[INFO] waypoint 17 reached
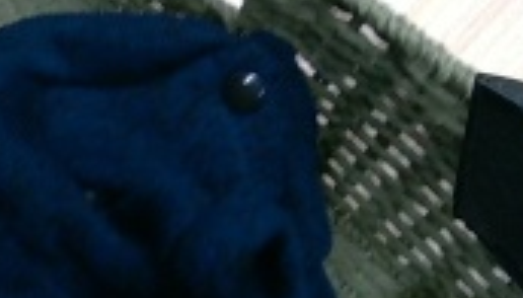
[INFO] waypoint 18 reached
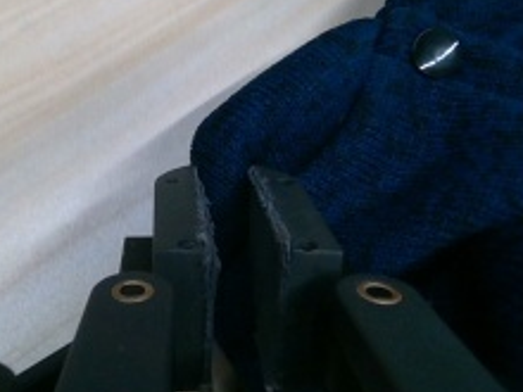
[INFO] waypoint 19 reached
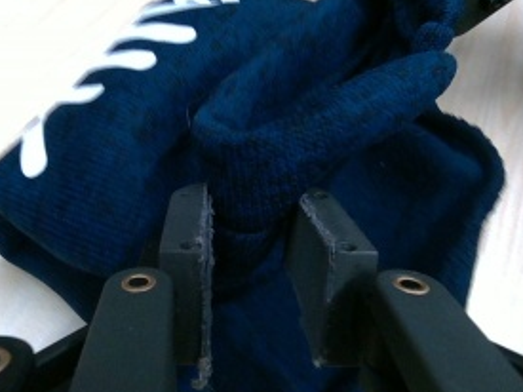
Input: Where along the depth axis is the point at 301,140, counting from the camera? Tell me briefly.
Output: It's about 9.5 cm away.
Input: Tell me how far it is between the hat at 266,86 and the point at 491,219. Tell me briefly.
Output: 15.2 cm
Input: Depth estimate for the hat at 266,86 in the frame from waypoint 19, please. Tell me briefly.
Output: I'd estimate 11.9 cm.
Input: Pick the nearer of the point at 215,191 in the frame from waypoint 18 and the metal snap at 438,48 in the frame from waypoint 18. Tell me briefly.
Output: The point at 215,191 in the frame from waypoint 18.
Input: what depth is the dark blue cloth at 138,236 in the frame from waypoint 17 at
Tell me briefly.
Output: It's roughly 17.3 cm from the lens.
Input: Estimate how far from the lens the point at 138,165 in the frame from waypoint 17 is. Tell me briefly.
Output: The point at 138,165 in the frame from waypoint 17 sits about 19.1 cm away.
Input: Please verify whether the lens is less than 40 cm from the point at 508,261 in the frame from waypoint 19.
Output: yes
